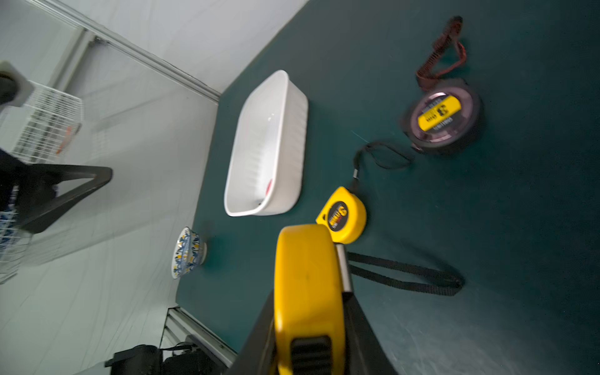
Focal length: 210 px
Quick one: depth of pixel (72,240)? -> Approximately 53 centimetres
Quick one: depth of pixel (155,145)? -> Approximately 69 centimetres
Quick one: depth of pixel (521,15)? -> Approximately 20 centimetres
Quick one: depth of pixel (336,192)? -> Approximately 27 centimetres
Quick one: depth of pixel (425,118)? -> Approximately 20 centimetres
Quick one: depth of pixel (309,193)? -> Approximately 33 centimetres
